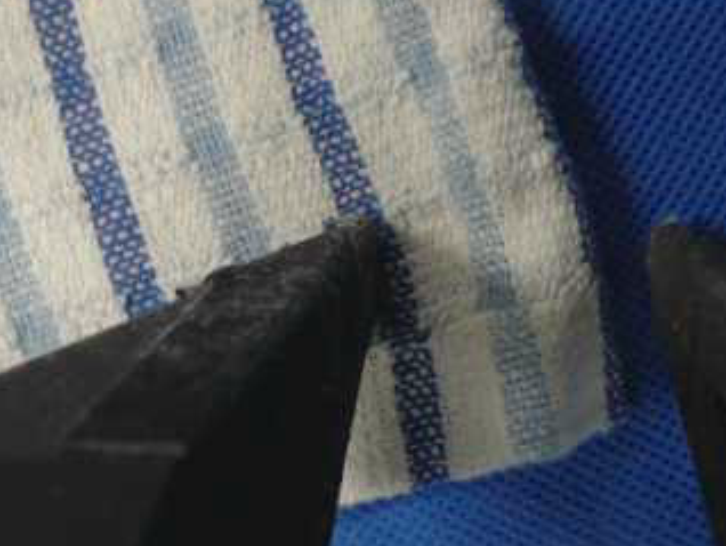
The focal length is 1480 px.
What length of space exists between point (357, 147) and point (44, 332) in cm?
4.4

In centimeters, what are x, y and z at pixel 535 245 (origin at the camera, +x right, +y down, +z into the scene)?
(1.9, -0.3, 16.4)

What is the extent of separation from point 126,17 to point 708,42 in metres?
0.07

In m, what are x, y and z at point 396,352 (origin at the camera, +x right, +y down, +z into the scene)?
(0.004, 0.009, 0.168)

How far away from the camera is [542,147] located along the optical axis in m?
0.17

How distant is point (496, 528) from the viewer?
0.17 m

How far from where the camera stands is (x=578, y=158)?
0.563 ft

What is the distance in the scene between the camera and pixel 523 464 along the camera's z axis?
0.17 metres

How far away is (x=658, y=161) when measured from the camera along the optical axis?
0.17 meters

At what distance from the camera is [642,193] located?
170 millimetres

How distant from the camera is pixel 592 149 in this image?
0.17 m

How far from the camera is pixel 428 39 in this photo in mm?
167

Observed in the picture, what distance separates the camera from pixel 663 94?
6.67 inches

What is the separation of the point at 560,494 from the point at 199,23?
7.0 centimetres

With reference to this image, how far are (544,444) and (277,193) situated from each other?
0.137 feet

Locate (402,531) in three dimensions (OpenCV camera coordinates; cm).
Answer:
(0.5, 3.1, 17.8)

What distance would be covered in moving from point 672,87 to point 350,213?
0.04 metres
